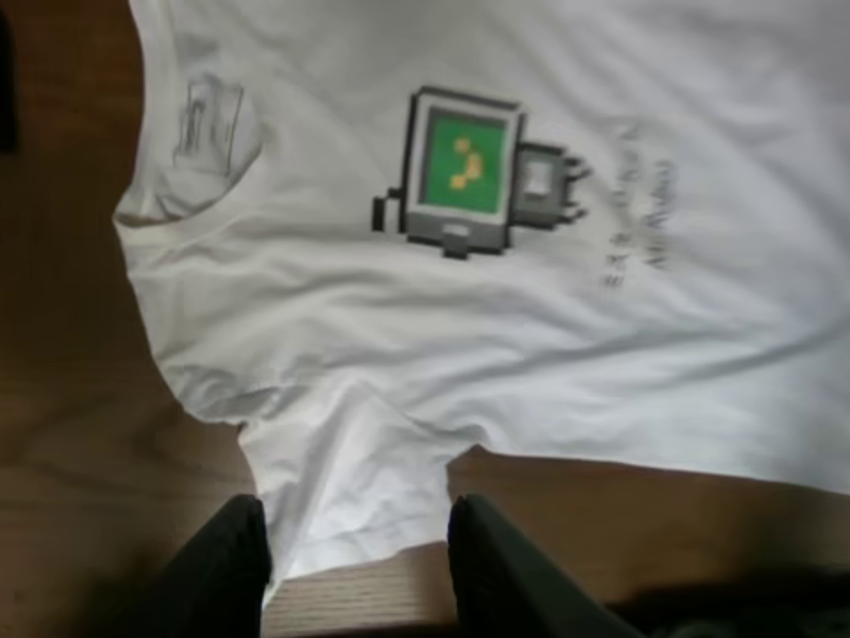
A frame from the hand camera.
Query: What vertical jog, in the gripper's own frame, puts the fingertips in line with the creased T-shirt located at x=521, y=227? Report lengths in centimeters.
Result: 4.6 cm down
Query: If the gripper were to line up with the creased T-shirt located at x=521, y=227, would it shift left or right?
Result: right
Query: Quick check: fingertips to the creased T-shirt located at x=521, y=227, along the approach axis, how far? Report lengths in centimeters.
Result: 31.4 cm
